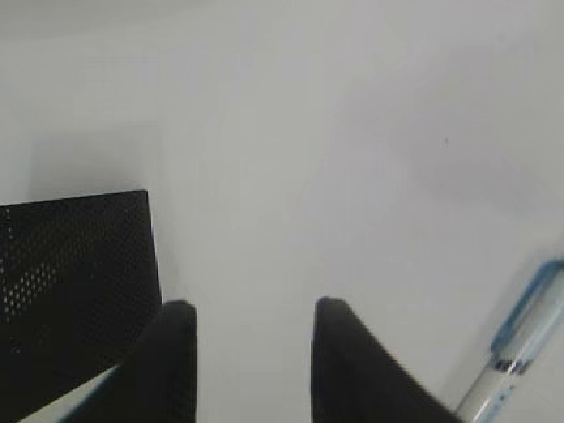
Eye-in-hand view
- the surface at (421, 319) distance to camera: 26.6 cm
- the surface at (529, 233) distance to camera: 25.2 cm
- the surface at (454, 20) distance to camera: 25.5 cm
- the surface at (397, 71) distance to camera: 26.3 cm
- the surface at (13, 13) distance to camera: 31.8 cm
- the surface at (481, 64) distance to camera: 25.3 cm
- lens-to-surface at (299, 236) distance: 27.9 cm
